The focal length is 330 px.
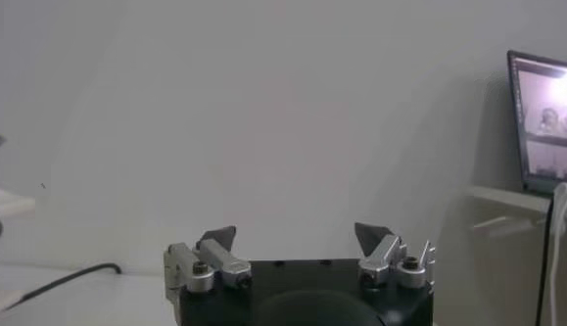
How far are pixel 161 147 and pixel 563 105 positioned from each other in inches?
29.39

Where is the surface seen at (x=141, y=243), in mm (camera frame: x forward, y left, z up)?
(571, 248, -140)

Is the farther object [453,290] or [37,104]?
[453,290]

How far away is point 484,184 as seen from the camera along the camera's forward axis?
0.648 metres

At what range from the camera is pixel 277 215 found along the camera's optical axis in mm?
598

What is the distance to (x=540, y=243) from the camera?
577 millimetres

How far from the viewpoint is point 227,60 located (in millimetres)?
560

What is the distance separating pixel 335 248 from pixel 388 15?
44.7 centimetres

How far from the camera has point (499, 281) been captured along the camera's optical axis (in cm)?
65.2

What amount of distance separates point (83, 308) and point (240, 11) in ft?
1.668

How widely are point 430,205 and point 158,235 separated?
1.694ft

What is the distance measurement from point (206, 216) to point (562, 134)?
66.6cm

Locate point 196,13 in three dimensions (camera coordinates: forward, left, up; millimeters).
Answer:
(544, 146, 252)

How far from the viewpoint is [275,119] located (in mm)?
582

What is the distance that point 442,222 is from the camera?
641 mm

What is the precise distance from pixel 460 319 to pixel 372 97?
489 millimetres

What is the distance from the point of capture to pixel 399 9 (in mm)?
597

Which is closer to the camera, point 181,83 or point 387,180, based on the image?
point 181,83

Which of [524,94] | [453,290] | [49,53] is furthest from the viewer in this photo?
[453,290]

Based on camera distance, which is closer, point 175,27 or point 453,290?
point 175,27

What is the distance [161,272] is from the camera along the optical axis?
576 mm

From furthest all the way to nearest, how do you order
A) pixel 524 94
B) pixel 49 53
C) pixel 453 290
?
1. pixel 453 290
2. pixel 524 94
3. pixel 49 53

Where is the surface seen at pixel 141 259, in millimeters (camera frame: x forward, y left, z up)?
(573, 249, -170)
